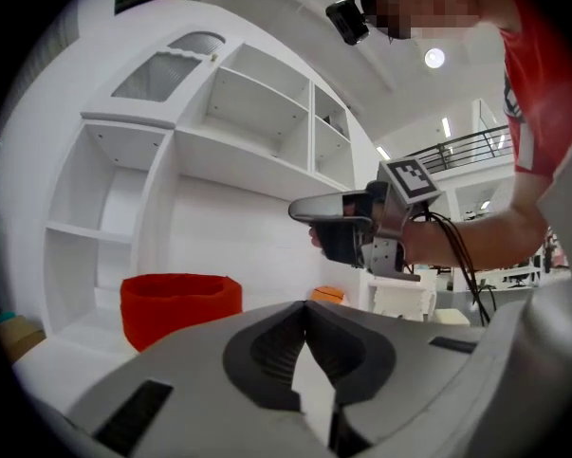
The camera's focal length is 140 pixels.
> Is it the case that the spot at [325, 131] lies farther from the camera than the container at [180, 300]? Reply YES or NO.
YES
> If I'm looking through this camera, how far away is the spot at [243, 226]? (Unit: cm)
roughly 54.2 centimeters
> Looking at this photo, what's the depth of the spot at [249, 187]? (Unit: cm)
roughly 53.4 centimeters
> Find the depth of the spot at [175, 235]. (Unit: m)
roughly 0.411 meters
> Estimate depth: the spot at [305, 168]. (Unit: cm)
roughly 44.5 centimeters
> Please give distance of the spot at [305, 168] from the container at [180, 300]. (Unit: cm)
roughly 45.6 centimeters
